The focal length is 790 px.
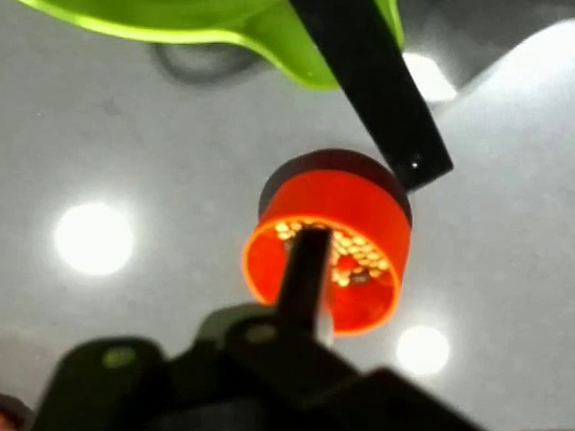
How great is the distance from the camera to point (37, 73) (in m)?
0.341

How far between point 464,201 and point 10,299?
0.723ft

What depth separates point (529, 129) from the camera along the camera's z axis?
301 millimetres

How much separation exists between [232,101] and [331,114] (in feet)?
0.134

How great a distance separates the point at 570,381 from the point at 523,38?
15.9 cm

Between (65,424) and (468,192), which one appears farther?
(468,192)

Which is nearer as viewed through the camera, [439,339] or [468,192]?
[468,192]

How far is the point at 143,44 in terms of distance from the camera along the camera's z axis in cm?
32.5

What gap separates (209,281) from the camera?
36.6 centimetres

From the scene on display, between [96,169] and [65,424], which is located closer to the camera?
[65,424]

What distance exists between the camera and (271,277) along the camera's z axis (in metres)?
0.325

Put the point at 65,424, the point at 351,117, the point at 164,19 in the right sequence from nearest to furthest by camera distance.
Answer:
the point at 65,424
the point at 164,19
the point at 351,117

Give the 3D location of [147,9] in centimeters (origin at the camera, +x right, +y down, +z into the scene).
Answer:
(-4.3, -6.5, 25.2)

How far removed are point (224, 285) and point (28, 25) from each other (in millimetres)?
136

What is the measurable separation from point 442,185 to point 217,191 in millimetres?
96

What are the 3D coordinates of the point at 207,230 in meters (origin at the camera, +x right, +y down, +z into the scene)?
(-0.034, 0.006, 0.354)

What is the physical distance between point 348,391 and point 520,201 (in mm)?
236

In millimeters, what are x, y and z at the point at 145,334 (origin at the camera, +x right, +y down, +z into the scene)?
(-65, 56, 387)

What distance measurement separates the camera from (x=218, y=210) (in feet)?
1.145

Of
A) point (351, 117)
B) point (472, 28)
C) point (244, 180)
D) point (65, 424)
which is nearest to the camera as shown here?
point (65, 424)

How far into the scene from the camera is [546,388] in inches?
13.79

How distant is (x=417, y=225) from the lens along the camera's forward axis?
1.083ft

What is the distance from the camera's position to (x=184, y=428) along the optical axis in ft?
0.373
